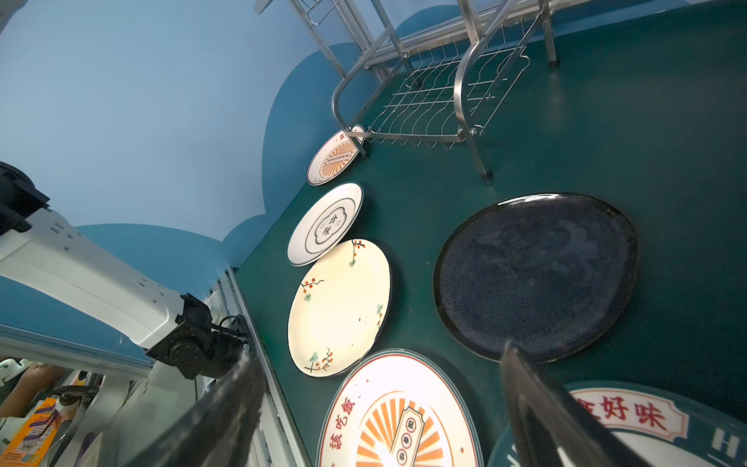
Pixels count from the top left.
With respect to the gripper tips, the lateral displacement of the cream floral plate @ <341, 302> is 0.050 meters left.
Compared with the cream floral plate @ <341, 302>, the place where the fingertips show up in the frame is lower.
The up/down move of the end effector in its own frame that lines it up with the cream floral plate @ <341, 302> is 0.210 meters down.
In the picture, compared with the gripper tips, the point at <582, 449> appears lower.
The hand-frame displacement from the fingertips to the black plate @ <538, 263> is 0.172 meters right, 0.079 meters down and 0.159 meters forward.
